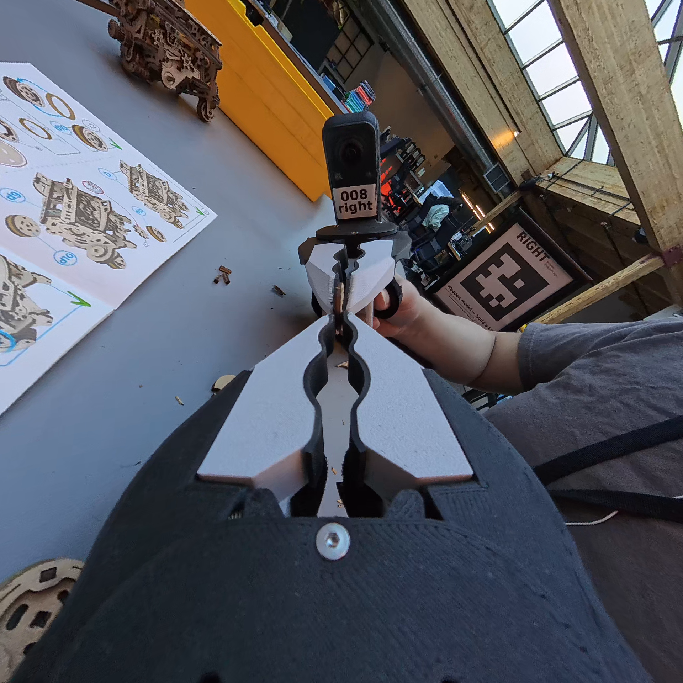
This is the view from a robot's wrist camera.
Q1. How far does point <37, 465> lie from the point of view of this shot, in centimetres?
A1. around 9.7 centimetres

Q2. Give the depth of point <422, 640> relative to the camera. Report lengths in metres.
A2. around 0.040 metres

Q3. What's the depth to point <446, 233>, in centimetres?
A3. around 361.9 centimetres

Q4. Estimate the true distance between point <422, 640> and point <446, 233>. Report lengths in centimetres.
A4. around 406.4 centimetres

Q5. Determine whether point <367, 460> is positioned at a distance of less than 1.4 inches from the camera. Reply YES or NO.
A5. NO

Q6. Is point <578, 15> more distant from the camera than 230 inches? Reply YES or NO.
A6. NO

